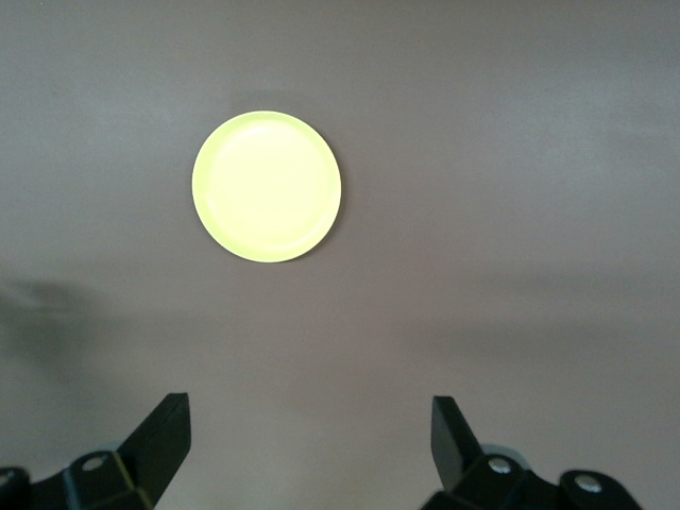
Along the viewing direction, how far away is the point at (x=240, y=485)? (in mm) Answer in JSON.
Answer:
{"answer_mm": 610}
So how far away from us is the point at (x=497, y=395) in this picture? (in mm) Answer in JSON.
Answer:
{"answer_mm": 570}
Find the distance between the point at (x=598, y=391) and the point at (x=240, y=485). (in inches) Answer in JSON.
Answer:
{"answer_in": 21.0}
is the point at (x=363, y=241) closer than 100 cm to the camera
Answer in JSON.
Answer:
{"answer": true}
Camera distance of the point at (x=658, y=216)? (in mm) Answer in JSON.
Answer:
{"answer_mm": 518}
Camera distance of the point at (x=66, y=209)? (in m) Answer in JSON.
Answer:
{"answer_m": 0.537}
